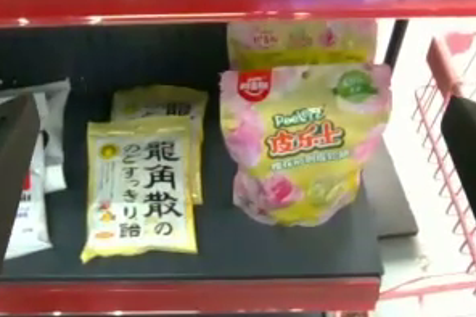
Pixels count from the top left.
Operator: Which side of centre, left or right, is the only one the yellow packet @ (140, 153) is present in?
Robot: left
Operator: Sweeping sideways from the photo's centre, which direction gets you to the edge without ever passing the yellow packet @ (140, 153), left or right?
Robot: right
